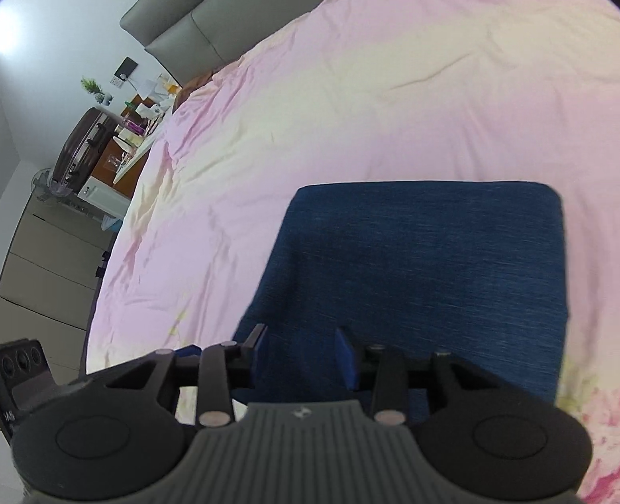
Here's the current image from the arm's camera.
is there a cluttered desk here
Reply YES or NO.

YES

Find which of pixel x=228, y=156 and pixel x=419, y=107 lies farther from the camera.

pixel x=228, y=156

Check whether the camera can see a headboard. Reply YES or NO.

YES

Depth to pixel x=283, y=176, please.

43.4 cm

